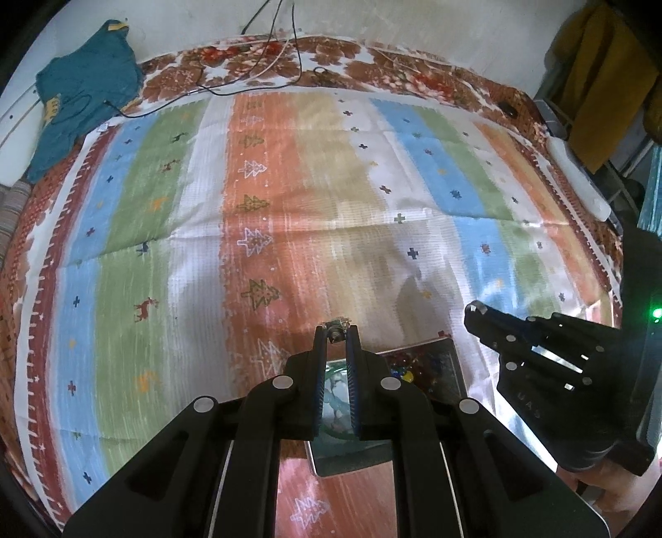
With point [330, 474] set to zero depth, point [487, 383] sits at 10.4 cm.
From where the picture was taken, the striped cloth at [290, 215] is about 31.2 cm away.
The estimated distance from point [202, 233] to the striped cloth at [290, 215] is 11.3 cm.
The photo places point [457, 199] at a depth of 38.9 cm.
Point [457, 199] lies at a distance from point [330, 474] of about 42.6 cm.
Between point [416, 206] and point [300, 258], the lens is nearest to point [300, 258].
Between point [202, 233] and point [310, 366], the object deeper in the scene is point [202, 233].
